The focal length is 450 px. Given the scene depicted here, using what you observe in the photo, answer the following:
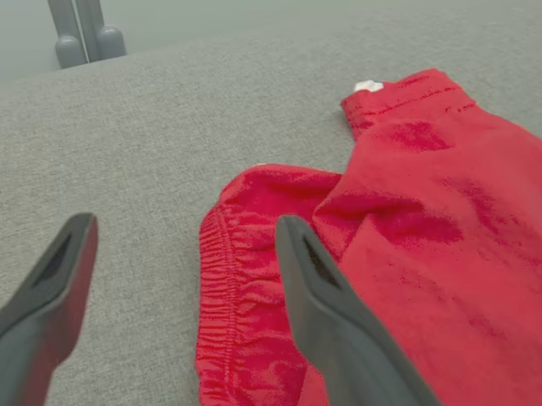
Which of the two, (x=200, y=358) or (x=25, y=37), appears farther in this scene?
(x=25, y=37)

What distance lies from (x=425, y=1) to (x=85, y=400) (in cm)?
48.3

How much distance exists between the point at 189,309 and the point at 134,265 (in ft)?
0.132

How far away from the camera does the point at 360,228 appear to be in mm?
219

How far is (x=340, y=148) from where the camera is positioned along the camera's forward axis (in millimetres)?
311

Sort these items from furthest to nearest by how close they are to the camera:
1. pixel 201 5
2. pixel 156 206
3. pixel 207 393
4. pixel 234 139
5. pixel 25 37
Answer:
pixel 201 5
pixel 25 37
pixel 234 139
pixel 156 206
pixel 207 393

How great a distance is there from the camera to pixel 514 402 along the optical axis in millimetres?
196

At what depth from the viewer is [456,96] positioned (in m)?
0.322

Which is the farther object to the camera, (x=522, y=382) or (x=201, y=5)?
(x=201, y=5)

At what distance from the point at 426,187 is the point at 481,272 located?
0.042 m

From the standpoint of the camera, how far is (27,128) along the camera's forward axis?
30.7 cm

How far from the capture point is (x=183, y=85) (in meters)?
0.353

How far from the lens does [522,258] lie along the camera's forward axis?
217 millimetres

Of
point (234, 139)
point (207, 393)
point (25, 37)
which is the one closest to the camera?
point (207, 393)

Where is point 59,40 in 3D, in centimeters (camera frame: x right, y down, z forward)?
(-32.1, -25.4, 63.8)

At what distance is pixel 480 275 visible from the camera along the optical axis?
212 millimetres

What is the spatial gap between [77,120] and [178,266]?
0.510 feet

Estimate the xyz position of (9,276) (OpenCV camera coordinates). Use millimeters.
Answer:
(-143, 41, 223)

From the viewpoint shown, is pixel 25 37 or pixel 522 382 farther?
pixel 25 37

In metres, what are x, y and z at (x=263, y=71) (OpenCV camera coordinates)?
(-0.007, -0.108, 0.373)

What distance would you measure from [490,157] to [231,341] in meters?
0.155

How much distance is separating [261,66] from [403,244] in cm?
22.0

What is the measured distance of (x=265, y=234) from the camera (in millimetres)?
221
